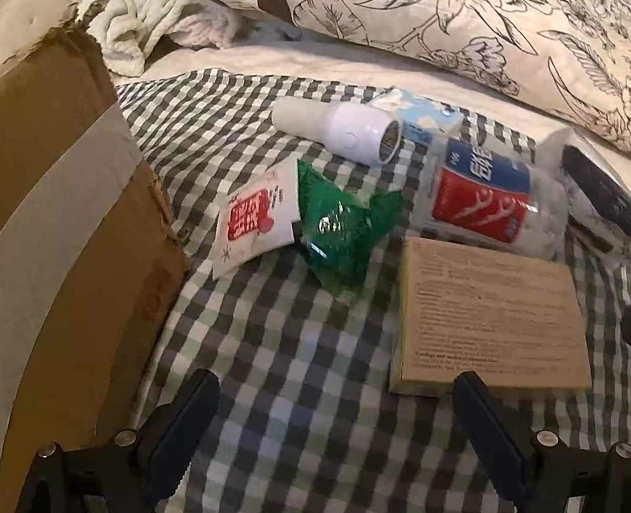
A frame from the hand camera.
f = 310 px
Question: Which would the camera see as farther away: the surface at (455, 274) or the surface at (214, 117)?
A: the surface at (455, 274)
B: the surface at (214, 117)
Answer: B

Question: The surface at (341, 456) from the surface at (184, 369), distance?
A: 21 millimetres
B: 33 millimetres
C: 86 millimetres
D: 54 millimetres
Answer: C

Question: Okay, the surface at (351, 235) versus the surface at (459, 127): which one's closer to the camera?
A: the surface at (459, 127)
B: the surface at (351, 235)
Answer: B

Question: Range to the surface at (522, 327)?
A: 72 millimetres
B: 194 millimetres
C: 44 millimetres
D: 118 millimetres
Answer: D

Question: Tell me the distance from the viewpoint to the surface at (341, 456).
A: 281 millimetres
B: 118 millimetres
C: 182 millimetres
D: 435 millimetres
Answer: B

